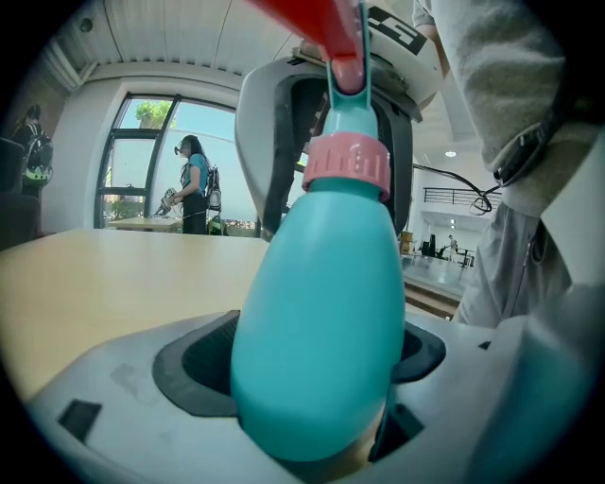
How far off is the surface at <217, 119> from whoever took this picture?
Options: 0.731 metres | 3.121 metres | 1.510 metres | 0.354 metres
1.510 metres
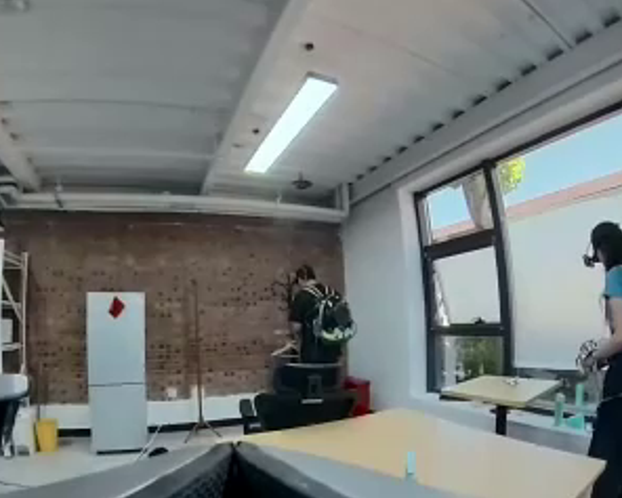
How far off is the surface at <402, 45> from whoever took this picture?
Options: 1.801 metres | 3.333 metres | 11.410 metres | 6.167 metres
1.801 metres
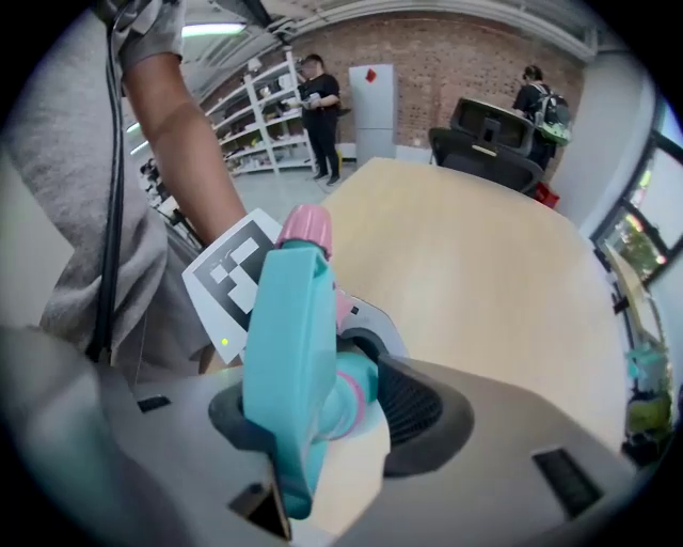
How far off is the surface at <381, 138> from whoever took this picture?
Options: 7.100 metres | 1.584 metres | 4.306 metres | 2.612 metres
1.584 metres
